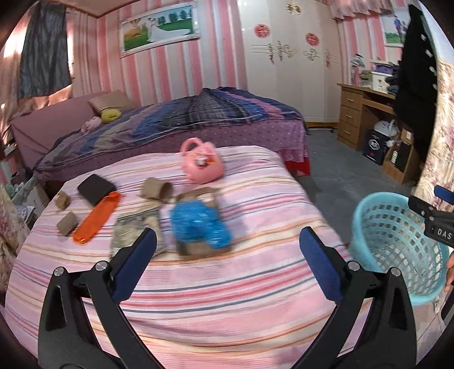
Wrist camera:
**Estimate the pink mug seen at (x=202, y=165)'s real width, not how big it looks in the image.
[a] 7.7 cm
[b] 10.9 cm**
[a]

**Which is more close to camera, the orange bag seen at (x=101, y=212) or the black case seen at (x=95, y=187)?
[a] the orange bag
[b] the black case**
[a]

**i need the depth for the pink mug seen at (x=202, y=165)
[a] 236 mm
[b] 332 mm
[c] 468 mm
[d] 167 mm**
[b]

